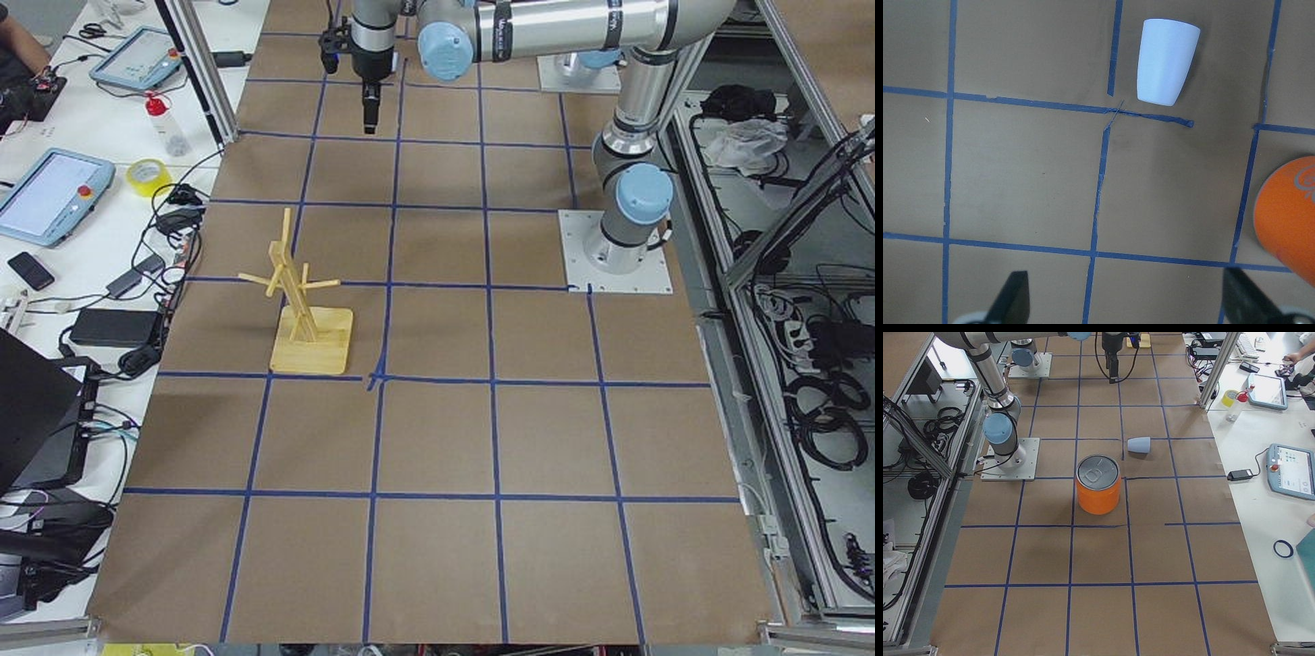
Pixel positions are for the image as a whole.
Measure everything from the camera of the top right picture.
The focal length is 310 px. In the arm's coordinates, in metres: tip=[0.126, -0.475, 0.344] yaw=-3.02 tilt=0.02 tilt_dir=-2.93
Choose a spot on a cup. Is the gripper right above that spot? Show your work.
Cup: pixel (1166, 61)
Spot straight below the gripper: (1104, 177)
Offset right in the image ~ 0.084 m
Offset up in the image ~ 0.165 m
Image right, in the arm's axes = (cos(yaw), sin(yaw)) = (cos(-3.02), sin(-3.02)) = (-0.993, -0.121)
Image up, in the arm's axes = (-sin(yaw), cos(yaw)) = (0.121, -0.993)
Move = offset right * image right + offset up * image up = 0.084 * (-0.993, -0.121) + 0.165 * (0.121, -0.993) = (-0.063, -0.174) m
Target = tip + move = (0.126, -0.475) + (-0.063, -0.174) = (0.063, -0.649) m
Length of the move = sqrt((-0.063)**2 + (-0.174)**2) = 0.185 m
Lined up (within 0.02 m)? 0.185 >= 0.02, so no
